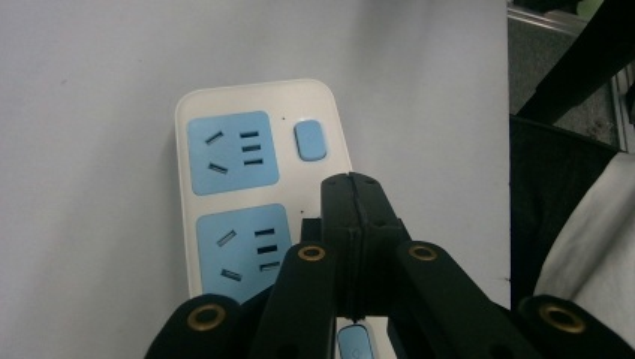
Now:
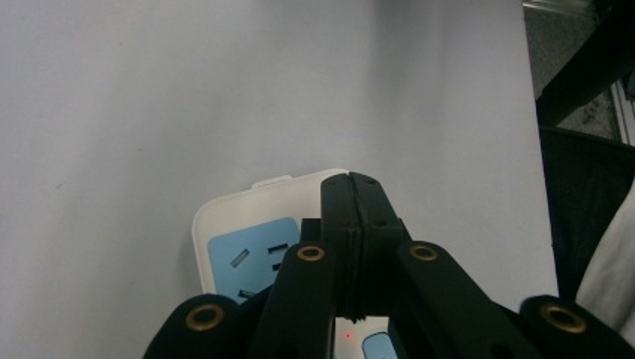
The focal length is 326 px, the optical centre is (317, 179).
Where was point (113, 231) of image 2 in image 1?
[106, 125]
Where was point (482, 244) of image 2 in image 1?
[444, 177]
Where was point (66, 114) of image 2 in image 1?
[77, 24]
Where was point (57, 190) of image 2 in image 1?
[61, 86]
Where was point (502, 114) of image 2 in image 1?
[476, 69]
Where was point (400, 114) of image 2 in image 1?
[381, 58]
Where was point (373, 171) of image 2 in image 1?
[350, 103]
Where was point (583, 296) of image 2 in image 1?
[548, 267]
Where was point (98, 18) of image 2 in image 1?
out of view
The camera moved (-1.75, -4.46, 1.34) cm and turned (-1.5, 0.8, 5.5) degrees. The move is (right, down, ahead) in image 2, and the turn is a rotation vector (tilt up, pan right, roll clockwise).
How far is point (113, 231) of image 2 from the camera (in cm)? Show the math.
In image 1: (106, 125)
Lens distortion: small
Corrected for the turn = (106, 125) rotated by (1.5, -0.8, -5.5) degrees = (94, 137)
Shift in y = 137 - 231 = -94 px
Pixels from centre = 137 - 179 = -42 px
Depth = (focal length · move down - pixels from centre · move ahead) / shift = (326 · (-4.46) - (-42) · 1.34) / (-94) = (-1453.96 - (-56.28)) / (-94) = -1397.68 / (-94) = 14.9 cm
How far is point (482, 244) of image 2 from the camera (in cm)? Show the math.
In image 1: (444, 177)
Lens distortion: small
Corrected for the turn = (444, 177) rotated by (1.5, -0.8, -5.5) degrees = (438, 157)
Shift in y = 157 - 244 = -87 px
Pixels from centre = 157 - 179 = -22 px
Depth = (focal length · move down - pixels from centre · move ahead) / shift = (326 · (-4.46) - (-22) · 1.34) / (-87) = (-1453.96 - (-29.48)) / (-87) = -1424.48 / (-87) = 16.4 cm
